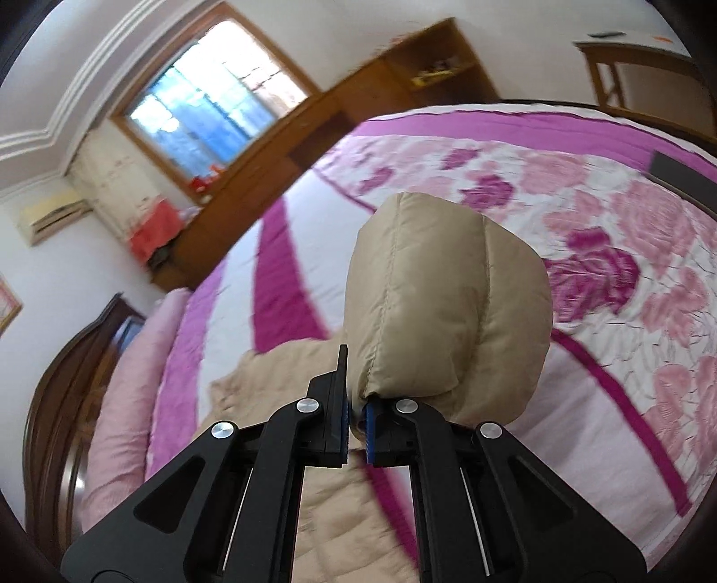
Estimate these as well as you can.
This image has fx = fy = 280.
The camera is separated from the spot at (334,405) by 3.3 in.
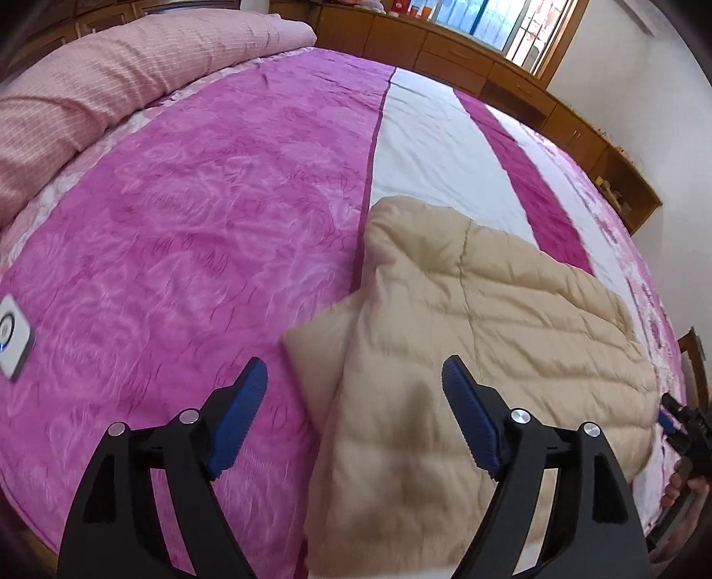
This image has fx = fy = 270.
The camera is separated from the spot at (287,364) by 7.2 in.
